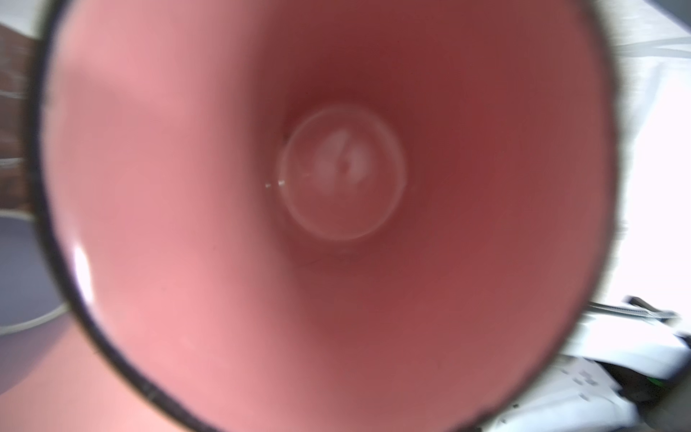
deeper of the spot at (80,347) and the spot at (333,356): spot at (80,347)
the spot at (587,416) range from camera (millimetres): 316
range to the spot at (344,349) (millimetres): 65
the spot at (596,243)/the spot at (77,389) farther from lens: spot at (77,389)
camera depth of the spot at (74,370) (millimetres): 191
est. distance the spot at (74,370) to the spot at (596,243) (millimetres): 317
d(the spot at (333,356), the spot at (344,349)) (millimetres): 4
